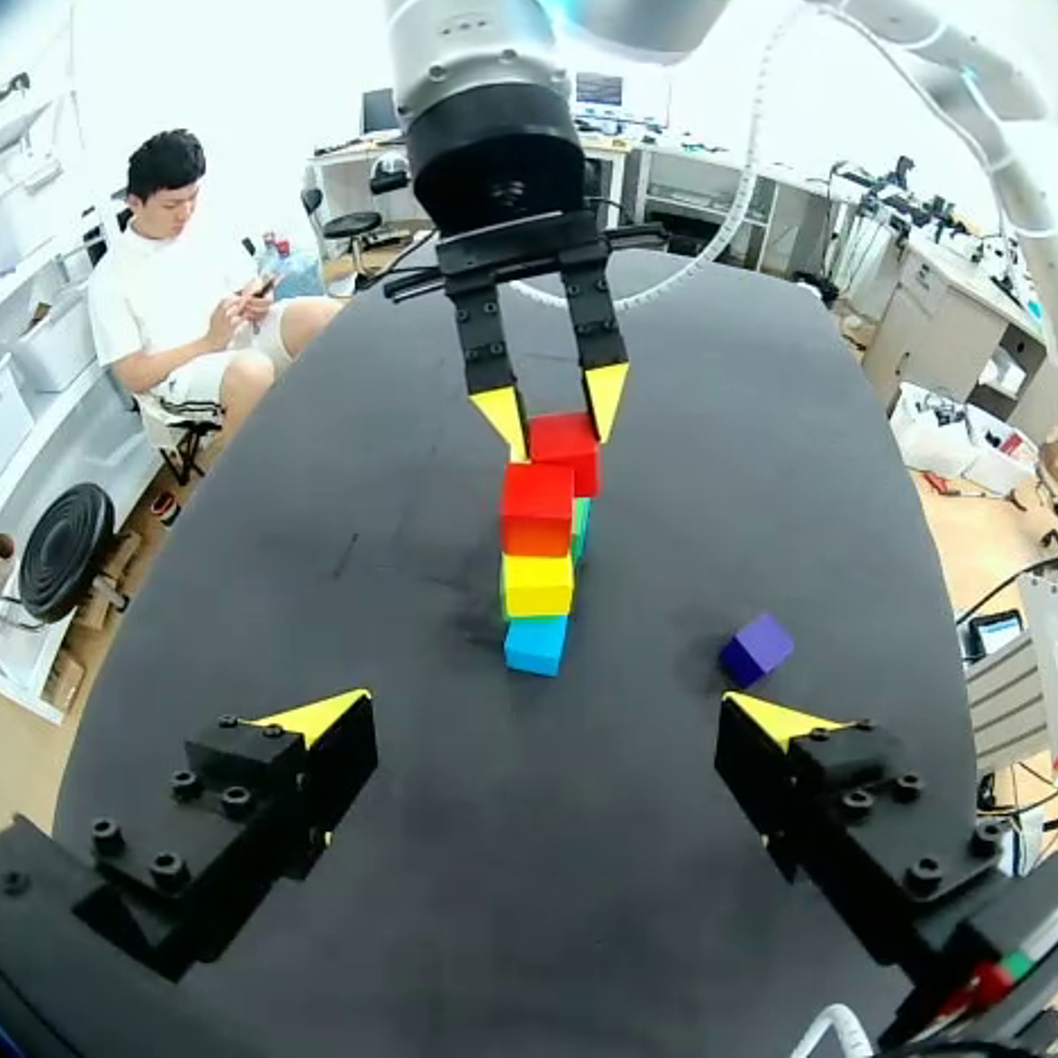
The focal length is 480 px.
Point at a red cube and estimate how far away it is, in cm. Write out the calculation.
Location: (534, 491)
Edge pixels: (538, 464), (538, 554)
Apparent size = 554 - 464 = 90 px
True size ≈ 4.0 cm
Depth = focal length · true size / apparent size = 480 · 4.0 / 90 = 21.3 cm
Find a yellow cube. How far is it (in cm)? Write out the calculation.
Location: (534, 582)
Edge pixels: (503, 585), (573, 585)
Apparent size = 573 - 503 = 70 px
True size ≈ 3.2 cm
Depth = focal length · true size / apparent size = 480 · 3.2 / 70 = 21.9 cm
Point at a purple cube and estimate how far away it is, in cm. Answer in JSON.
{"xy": [756, 652], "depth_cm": 25.4}
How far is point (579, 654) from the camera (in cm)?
28.4
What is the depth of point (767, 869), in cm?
19.9
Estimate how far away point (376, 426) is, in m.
0.401
